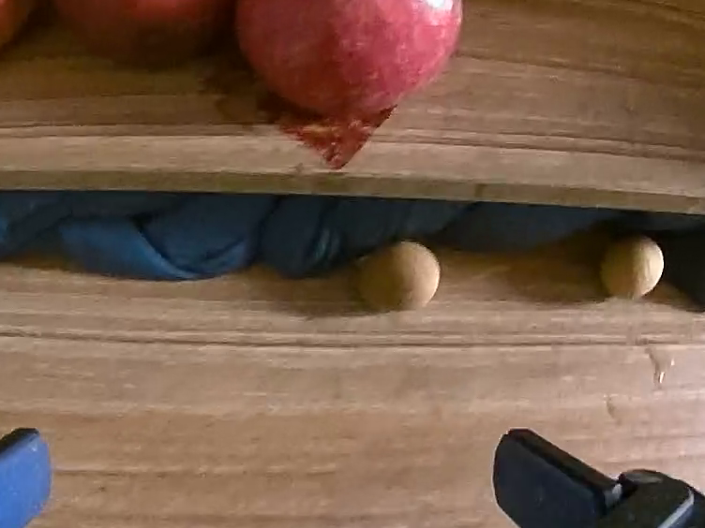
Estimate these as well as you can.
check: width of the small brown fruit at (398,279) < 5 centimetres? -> Yes
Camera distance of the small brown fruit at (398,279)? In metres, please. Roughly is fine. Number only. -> 0.25
